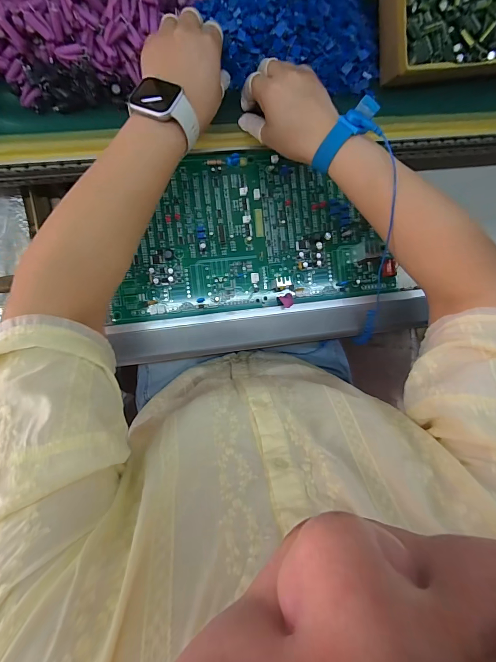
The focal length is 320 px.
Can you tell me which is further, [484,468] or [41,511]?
[484,468]

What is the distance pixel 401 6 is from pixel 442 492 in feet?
1.535

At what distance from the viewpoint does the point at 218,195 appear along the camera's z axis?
394mm

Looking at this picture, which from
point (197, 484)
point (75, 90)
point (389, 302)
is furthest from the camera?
point (389, 302)

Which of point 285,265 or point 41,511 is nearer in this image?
point 41,511

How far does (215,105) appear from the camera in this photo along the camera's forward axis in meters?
0.326

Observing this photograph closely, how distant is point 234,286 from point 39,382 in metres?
0.238

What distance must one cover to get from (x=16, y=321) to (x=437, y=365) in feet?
1.143

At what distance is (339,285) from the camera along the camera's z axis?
1.362 ft

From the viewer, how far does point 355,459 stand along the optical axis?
0.263 meters

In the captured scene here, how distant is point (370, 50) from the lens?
1.246ft

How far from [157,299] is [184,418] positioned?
0.159 metres

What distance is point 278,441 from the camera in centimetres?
28.2

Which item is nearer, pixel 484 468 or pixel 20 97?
pixel 484 468

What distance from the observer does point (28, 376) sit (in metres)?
0.221

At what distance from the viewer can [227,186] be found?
0.394 meters

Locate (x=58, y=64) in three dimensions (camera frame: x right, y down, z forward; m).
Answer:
(-0.202, -0.284, 0.345)

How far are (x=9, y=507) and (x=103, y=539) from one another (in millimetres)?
55

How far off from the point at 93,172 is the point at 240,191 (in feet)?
0.580

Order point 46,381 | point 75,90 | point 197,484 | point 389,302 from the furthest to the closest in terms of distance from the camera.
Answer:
point 389,302, point 75,90, point 197,484, point 46,381

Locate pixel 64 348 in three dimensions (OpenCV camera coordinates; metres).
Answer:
(-0.135, 0.013, 0.238)

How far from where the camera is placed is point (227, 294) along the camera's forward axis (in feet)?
1.311

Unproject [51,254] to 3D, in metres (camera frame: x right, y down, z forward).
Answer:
(-0.152, -0.059, 0.250)
